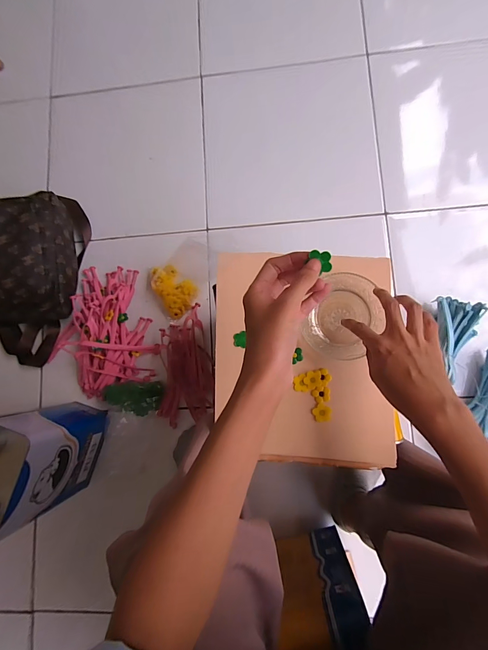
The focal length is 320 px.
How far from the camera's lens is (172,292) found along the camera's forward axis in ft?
2.297

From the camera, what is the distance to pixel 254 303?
0.274m

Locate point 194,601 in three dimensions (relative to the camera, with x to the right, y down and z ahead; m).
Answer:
(-0.034, 0.192, 0.224)

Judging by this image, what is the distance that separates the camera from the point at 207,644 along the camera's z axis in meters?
0.267

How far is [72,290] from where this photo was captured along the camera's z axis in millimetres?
684

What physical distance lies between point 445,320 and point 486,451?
0.407m

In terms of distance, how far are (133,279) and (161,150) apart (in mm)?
322

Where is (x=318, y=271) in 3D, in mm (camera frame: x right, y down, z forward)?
(63, -46, 274)

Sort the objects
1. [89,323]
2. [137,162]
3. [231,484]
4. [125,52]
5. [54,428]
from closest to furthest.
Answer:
1. [231,484]
2. [54,428]
3. [89,323]
4. [137,162]
5. [125,52]

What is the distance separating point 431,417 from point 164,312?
550 millimetres

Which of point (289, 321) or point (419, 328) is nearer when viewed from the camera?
point (289, 321)

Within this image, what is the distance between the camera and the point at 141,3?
2.885ft

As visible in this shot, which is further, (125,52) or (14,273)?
(125,52)

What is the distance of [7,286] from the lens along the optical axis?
61.2 centimetres

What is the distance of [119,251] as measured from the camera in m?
0.720

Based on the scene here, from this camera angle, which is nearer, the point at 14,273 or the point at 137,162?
the point at 14,273

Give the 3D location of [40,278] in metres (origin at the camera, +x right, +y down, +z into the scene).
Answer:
(-0.395, -0.090, 0.625)

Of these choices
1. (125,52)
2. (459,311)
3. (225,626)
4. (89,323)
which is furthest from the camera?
(125,52)

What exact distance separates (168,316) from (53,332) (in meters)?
0.251

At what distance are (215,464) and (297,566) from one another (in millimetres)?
396

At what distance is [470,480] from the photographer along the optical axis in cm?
26.3

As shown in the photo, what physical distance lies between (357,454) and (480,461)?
16.8 cm

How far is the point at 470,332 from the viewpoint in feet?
1.977
